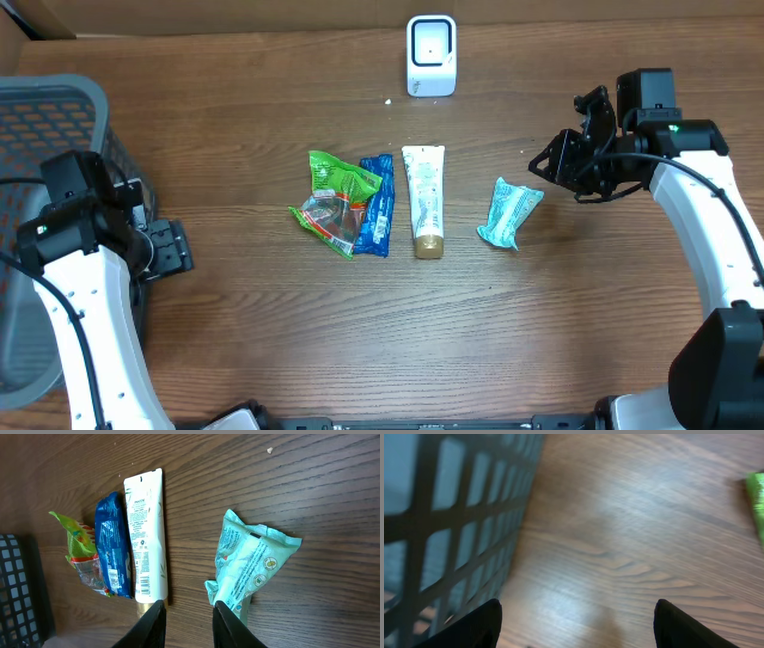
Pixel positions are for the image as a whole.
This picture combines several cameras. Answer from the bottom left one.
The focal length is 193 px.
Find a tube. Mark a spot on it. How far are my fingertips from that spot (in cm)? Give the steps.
Where the fingertips would meet: pixel (187, 611), depth ≈ 9.5 cm
Tube: pixel (144, 532), depth ≈ 26.9 cm
Ahead = object depth - fingertip depth = 26.9 - 9.5 = 17.4 cm
Right of the fingertips ≈ -6.1 cm
Down from the fingertips ≈ -4.6 cm
Total distance = √(ahead² + right² + down²) = √(17.4² + (-6.1)² + (-4.6)²) = 19.0 cm
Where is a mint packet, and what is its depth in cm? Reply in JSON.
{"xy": [252, 568], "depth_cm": 18.5}
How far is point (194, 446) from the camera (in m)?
0.243
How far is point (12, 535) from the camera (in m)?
0.511
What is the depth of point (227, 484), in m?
0.228
